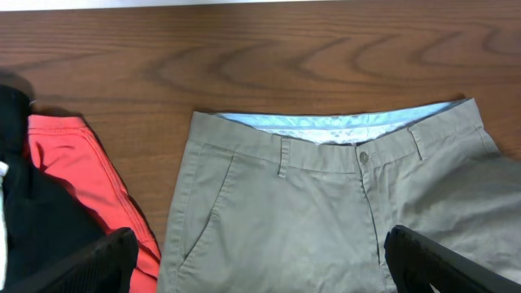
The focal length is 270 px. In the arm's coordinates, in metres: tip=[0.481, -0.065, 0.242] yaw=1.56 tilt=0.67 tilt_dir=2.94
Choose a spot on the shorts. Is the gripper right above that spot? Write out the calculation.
Shorts: at (326, 220)
Where the gripper would land: (232, 212)
Error right in the image ≈ 0.123 m
Error up in the image ≈ -0.011 m
Image right, in the arm's axes = (cos(yaw), sin(yaw)) = (cos(1.56), sin(1.56)) = (0.011, 1.000)
Image up, in the arm's axes = (-sin(yaw), cos(yaw)) = (-1.000, 0.011)
Move = error right × image right + error up × image up = 0.123 × (0.011, 1.000) + (-0.011) × (-1.000, 0.011) = (0.012, 0.123) m
Target = tip + move = (0.481, -0.065) + (0.012, 0.123) = (0.493, 0.058) m
Length of the move = √(0.012² + 0.123²) = 0.124 m
Lined up (within 0.02 m)? 0.124 ≥ 0.02, so no
